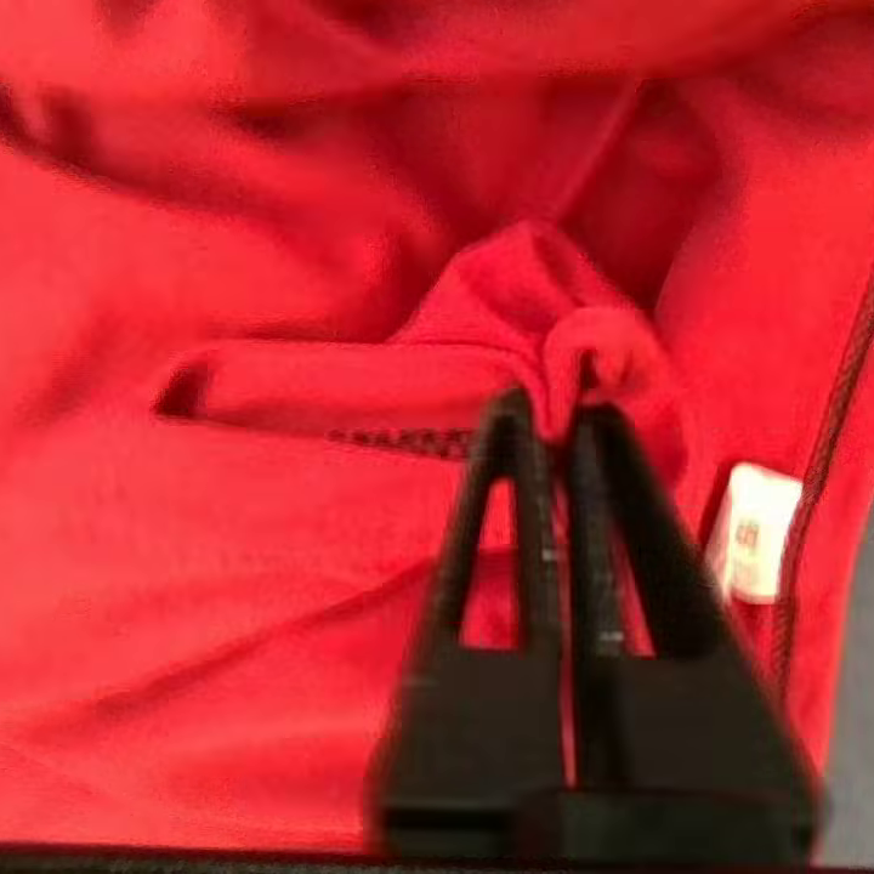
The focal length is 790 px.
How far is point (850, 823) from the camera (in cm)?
17.6
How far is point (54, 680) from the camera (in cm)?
15.0
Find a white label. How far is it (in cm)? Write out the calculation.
Location: (754, 534)
Opposite edges: (737, 599), (766, 468)
Size in the image = sqrt((766 - 737)^2 + (599 - 468)^2) = 134 px
Actual size: about 2.7 cm
Distance from the camera = focal length * actual size / size in the image = 790 * 2.7 / 134 = 15.9 cm
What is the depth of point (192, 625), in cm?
14.5
